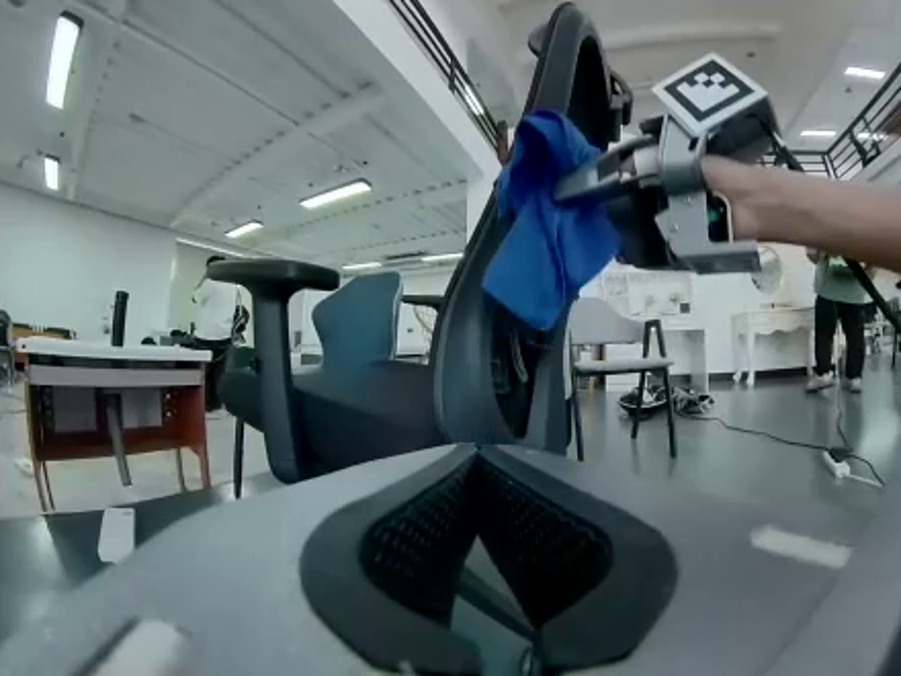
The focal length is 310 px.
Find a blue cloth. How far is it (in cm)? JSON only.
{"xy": [547, 220], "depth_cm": 28.5}
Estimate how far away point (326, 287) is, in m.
0.354
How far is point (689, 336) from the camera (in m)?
2.962
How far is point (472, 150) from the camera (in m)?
3.028
